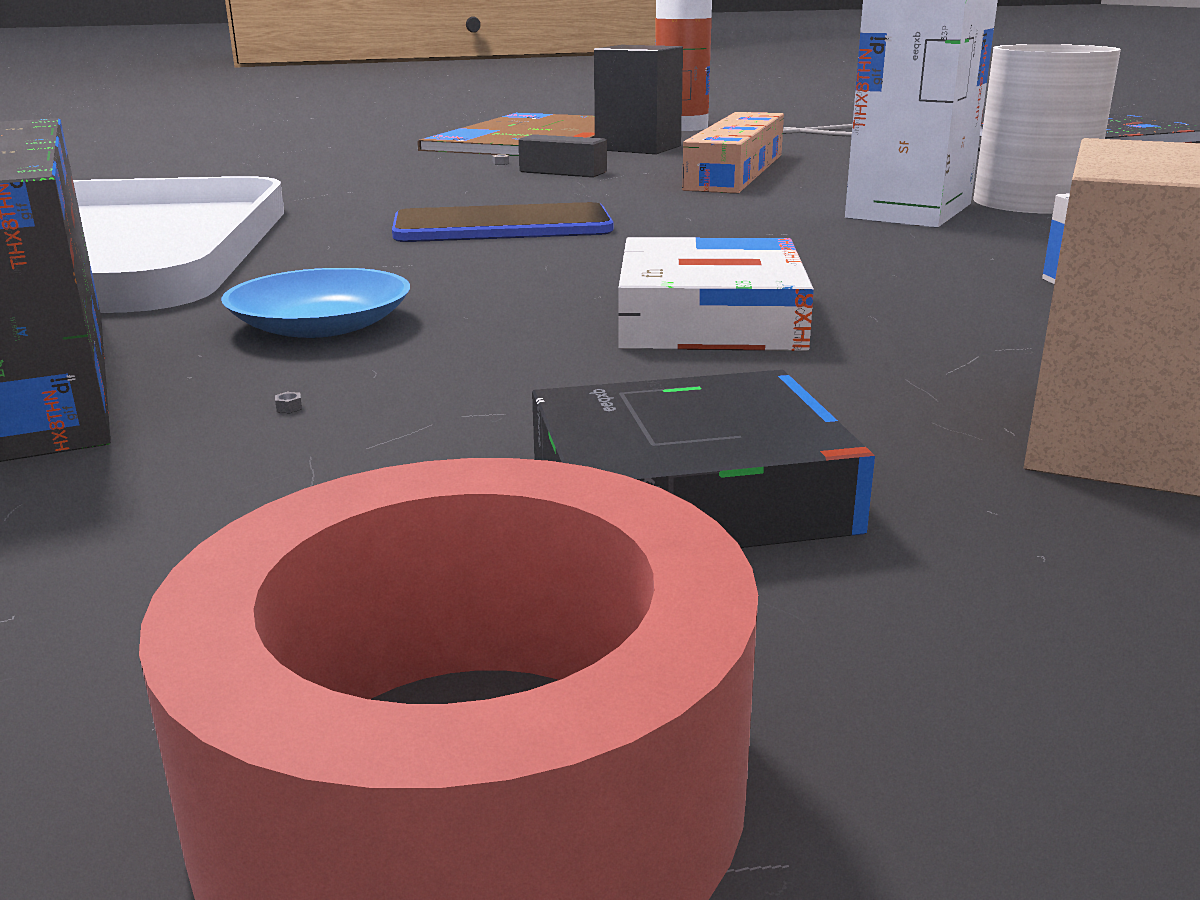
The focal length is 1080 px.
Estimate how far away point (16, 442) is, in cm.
37.5
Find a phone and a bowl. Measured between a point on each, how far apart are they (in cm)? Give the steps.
Phone: at (501, 222), depth ≈ 68.7 cm
Bowl: at (316, 300), depth ≈ 54.1 cm
Gap across the image ≈ 10.6 cm
Depth gap = 68.7 - 54.1 = 14.6 cm
Straight-line distance = √(gap across the image² + depth gap²) = √(10.6² + 14.6²) = 18.0 cm
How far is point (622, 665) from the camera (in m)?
0.18
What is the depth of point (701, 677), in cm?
17.9
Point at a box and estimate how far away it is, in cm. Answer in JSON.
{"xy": [719, 450], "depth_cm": 31.4}
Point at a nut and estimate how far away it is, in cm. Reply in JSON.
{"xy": [288, 402], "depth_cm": 41.3}
